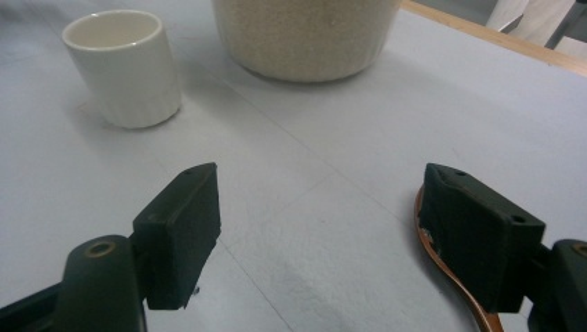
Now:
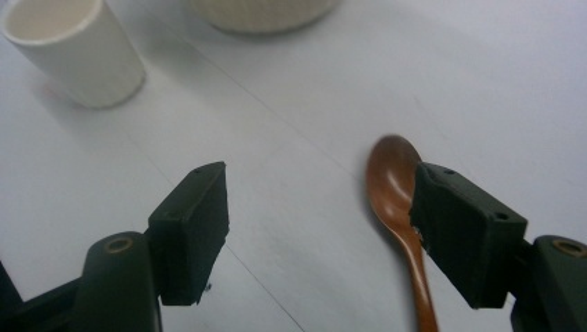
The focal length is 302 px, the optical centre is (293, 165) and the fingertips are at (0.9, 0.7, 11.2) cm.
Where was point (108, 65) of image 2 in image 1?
[151, 85]
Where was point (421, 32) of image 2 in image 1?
[452, 97]
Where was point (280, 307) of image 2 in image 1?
out of view
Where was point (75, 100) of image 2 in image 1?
[107, 118]
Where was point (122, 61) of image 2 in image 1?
[165, 85]
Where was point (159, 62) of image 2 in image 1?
[197, 98]
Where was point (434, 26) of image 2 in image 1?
[463, 93]
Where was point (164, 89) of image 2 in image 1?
[198, 120]
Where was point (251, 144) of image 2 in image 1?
[285, 177]
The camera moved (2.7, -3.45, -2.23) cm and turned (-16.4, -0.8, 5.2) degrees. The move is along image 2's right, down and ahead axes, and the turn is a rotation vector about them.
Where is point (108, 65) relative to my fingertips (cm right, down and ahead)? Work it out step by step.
Match in image 1: (151, 85)
Lens distortion: small
Without the rotation = (151, 85) rotated by (16.4, 0.8, -5.2) degrees = (128, -1)
Disparity in y = -1 - 65 = -66 px
Pixels from centre = -1 - 165 = -166 px
Depth = (focal length * move down - pixels from centre * move ahead) / disparity = (302 * (-3.45) - (-166) * (-2.23)) / (-66) = (-1041.9 - 370.18) / (-66) = -1412.08 / (-66) = 21.4 cm
Right of the camera = (x - centre x) * depth / focal length = (108 - 293) * 21.4 / 302 = -13.1 cm
Down from the camera = (y - centre y) * depth / focal length = (65 - 165) * 21.4 / 302 = -7.1 cm
From the fingertips = (right, down, depth) - fingertips = (-13.1, -7.1, 21.4) - (0.9, 0.7, 11.2) = (-14.0, -7.8, 10.2) cm
Between the fingers? no
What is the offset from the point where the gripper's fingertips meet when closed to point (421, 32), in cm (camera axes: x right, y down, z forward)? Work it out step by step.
Match in image 1: (452, 97)
Lens distortion: small
Without the rotation = (452, 97) rotated by (16.4, 0.8, -5.2) degrees = (466, -21)
Disparity in y = -21 - 32 = -53 px
Pixels from centre = -21 - 165 = -186 px
Depth = (focal length * move down - pixels from centre * move ahead) / disparity = (302 * (-3.45) - (-186) * (-2.23)) / (-53) = (-1041.9 - 414.78) / (-53) = -1456.68 / (-53) = 27.5 cm
Right of the camera ~ 11.8 cm
Down from the camera ~ -12.2 cm
From the fingertips = (right, down, depth) - fingertips = (11.8, -12.2, 27.5) - (0.9, 0.7, 11.2) = (10.9, -12.9, 16.3) cm
Between the fingers? no
